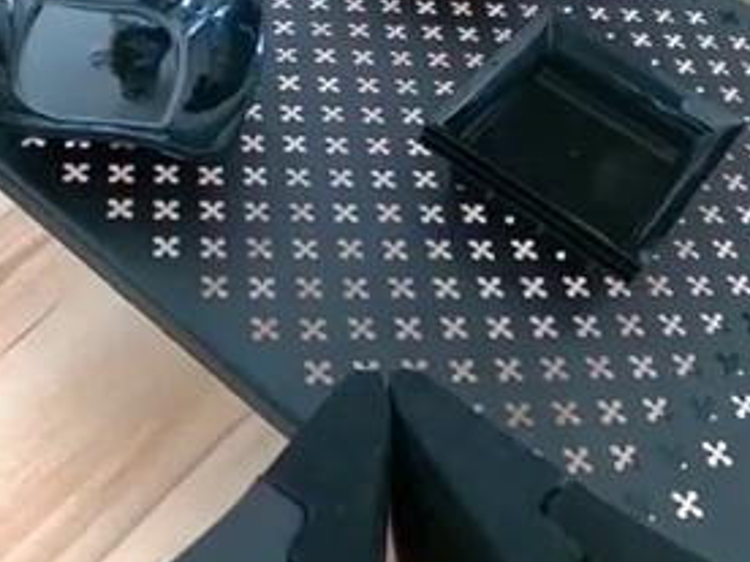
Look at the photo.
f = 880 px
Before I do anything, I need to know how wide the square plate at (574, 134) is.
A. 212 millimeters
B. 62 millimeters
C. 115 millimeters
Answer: B
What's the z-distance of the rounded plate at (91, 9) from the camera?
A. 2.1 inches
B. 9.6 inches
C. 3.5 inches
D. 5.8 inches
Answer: B
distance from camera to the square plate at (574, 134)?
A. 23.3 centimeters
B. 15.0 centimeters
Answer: A
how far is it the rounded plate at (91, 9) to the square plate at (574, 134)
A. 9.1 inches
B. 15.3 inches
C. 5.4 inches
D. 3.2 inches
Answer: C
